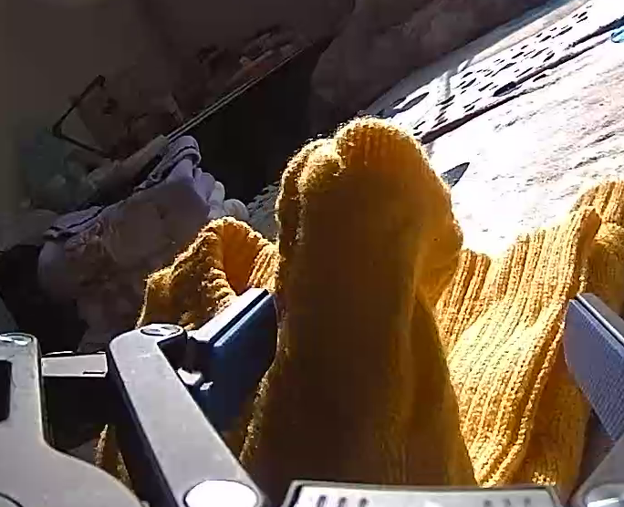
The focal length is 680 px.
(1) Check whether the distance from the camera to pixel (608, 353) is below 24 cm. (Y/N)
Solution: Y
